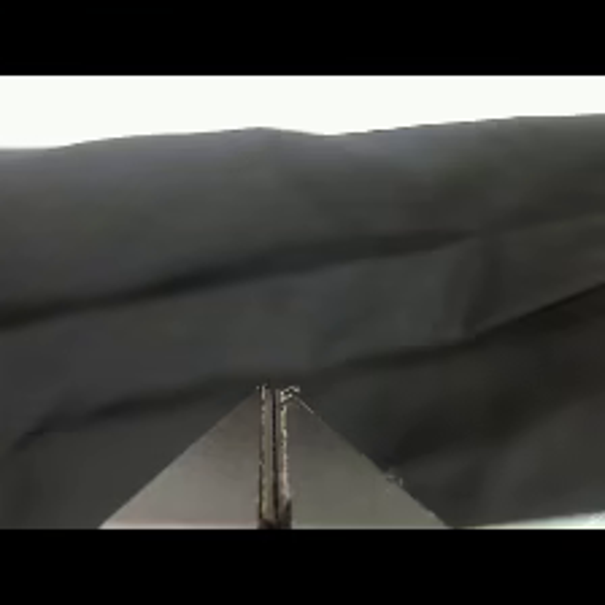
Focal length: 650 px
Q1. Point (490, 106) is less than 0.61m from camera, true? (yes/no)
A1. Yes

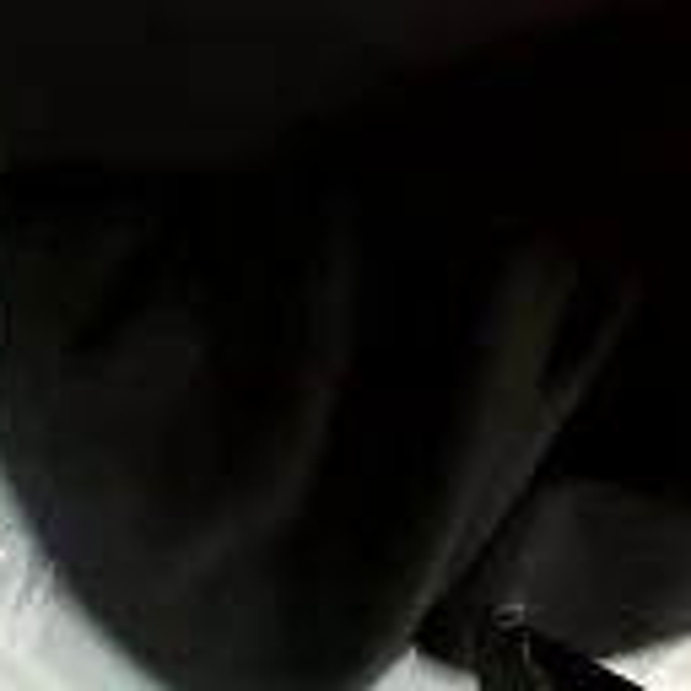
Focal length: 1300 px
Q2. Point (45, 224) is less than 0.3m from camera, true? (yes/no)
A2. Yes

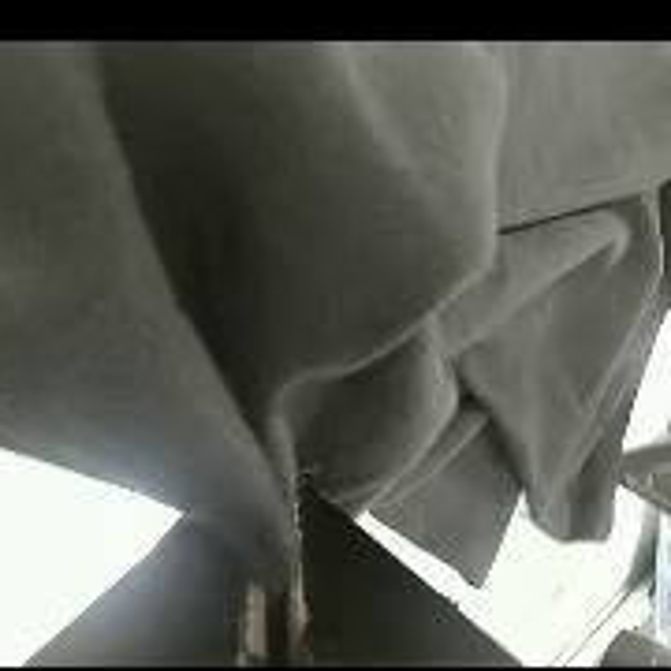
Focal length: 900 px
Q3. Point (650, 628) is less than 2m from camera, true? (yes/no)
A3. Yes

